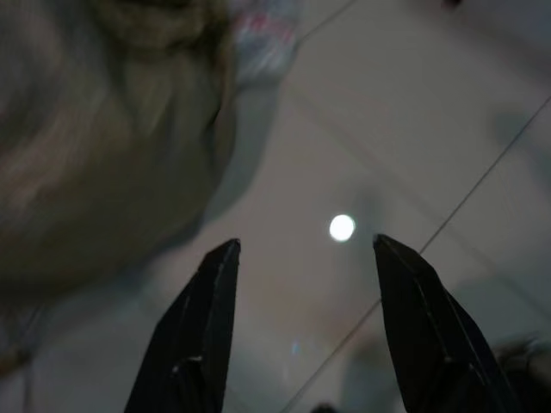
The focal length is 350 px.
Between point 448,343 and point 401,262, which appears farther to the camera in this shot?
point 401,262

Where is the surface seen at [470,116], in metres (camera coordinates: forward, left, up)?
(0.823, -0.447, 0.205)

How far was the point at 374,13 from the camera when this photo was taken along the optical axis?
0.875 metres

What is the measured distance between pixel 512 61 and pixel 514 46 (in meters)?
0.035

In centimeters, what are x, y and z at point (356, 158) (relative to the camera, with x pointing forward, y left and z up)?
(80.6, -17.8, 10.5)

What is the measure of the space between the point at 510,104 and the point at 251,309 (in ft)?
2.495

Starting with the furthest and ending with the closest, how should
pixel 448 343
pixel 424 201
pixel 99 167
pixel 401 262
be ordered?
pixel 424 201, pixel 99 167, pixel 401 262, pixel 448 343

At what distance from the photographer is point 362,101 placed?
2.731 feet

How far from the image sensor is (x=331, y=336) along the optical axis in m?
0.685

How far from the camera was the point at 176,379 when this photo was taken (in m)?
0.067

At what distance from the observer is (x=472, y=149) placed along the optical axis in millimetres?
805

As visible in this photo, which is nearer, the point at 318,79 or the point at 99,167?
the point at 99,167

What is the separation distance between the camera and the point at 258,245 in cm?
76.1

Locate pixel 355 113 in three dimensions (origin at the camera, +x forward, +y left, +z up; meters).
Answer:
(0.827, -0.181, 0.214)

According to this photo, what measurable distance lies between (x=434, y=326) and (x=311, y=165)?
0.746m

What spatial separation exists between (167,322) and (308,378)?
0.668 metres

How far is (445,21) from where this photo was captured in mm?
868

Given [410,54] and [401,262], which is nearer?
[401,262]

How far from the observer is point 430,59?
852 mm

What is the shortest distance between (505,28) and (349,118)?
0.458 meters

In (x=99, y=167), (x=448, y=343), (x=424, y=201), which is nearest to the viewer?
(x=448, y=343)

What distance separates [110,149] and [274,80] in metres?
0.536

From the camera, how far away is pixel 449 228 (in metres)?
0.752
